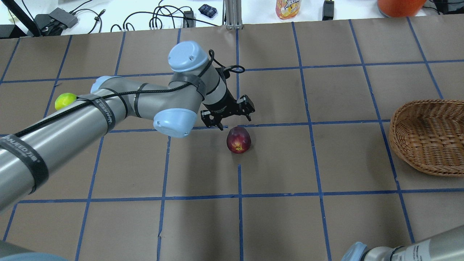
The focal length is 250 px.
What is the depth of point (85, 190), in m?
0.819
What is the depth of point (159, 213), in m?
0.775
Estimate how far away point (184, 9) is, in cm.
123.2
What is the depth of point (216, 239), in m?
0.740
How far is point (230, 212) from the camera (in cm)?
76.6
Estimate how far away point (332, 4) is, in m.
1.187
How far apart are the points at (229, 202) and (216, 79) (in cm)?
39.4
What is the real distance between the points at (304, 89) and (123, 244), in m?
0.785
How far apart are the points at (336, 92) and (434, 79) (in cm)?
35.6
